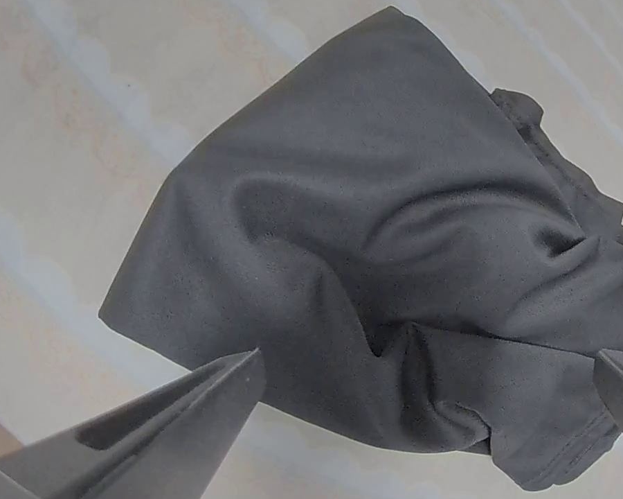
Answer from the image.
depth to point [465, 359] = 153 mm
distance camera to point [309, 39] = 167 mm
distance camera to point [208, 71] = 157 mm
estimated depth of point [298, 216] = 144 mm
camera-to-point [367, 232] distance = 148 mm
depth to point [553, 393] = 158 mm
point [412, 439] to point [367, 232] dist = 100 mm
point [412, 439] observed depth = 158 mm
